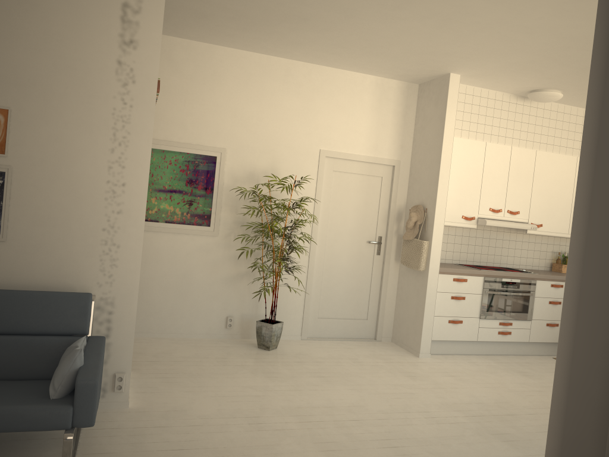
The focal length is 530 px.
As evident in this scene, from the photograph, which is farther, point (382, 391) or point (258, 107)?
point (258, 107)

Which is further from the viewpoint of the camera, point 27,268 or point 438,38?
point 438,38

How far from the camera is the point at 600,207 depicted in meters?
0.45

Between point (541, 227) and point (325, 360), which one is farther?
point (541, 227)

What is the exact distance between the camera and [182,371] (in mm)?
4244

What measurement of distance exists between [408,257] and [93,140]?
350cm

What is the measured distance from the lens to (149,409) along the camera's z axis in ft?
11.2

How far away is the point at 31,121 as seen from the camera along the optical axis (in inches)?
124

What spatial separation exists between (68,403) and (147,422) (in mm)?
869

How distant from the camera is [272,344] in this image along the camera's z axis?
5076mm

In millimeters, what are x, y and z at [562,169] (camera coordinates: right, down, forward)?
(3008, -645, 6153)

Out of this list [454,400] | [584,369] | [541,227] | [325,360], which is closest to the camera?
[584,369]

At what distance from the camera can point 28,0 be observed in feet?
10.2

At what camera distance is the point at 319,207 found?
220 inches

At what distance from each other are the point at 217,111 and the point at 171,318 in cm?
209

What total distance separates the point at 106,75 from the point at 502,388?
13.2ft

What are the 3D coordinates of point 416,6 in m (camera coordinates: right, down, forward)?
(0.79, -1.54, 3.73)

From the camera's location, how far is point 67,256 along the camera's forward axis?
3246 millimetres

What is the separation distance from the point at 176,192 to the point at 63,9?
7.21ft

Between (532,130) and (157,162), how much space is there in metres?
4.13

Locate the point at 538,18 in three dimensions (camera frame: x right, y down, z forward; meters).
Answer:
(1.65, -1.45, 3.72)

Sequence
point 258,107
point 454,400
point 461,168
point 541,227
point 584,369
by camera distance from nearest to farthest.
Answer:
point 584,369
point 454,400
point 258,107
point 461,168
point 541,227

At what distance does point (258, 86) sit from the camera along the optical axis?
531cm
